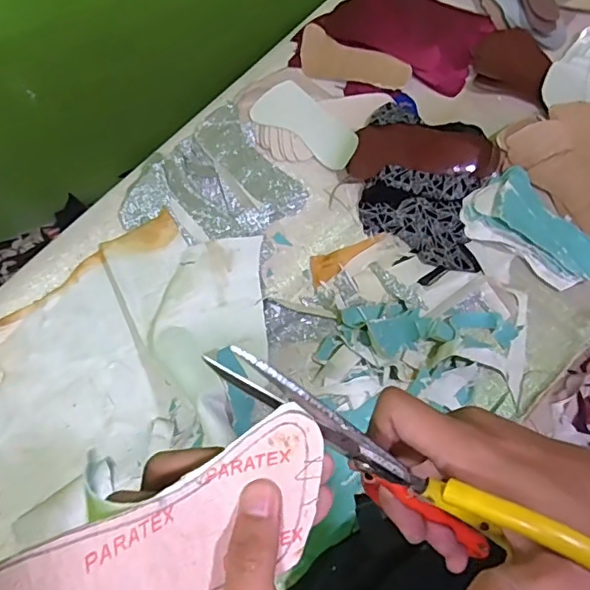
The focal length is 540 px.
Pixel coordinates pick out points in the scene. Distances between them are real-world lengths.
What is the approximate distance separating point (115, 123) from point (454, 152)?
97.6 centimetres

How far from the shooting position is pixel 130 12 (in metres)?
1.216

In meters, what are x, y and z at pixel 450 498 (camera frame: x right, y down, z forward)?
(0.064, 0.083, 0.221)

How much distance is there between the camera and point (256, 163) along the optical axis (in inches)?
29.63

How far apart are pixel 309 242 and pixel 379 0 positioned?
375mm

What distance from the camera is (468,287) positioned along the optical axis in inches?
27.72

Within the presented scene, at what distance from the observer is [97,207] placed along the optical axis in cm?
74.2

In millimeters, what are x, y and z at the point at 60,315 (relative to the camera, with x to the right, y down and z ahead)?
(-302, 26, 697)

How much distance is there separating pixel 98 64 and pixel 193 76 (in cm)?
24.0

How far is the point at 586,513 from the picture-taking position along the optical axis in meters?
0.231

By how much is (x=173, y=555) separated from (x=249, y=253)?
1.653 ft

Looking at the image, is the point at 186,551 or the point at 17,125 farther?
the point at 17,125

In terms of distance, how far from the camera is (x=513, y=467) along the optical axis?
9.37 inches

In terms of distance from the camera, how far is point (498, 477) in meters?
0.235

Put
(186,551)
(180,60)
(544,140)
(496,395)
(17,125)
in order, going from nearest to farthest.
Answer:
(186,551), (496,395), (544,140), (17,125), (180,60)

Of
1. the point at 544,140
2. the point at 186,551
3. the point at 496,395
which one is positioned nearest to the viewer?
the point at 186,551

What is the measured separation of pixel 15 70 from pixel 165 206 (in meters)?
0.604

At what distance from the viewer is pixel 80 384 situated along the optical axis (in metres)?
0.671

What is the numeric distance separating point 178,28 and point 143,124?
0.264 meters

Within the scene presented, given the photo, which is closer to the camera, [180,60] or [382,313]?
[382,313]

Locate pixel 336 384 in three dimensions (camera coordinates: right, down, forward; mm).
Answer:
(51, 112, 673)

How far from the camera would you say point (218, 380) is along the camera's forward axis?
56.9 centimetres
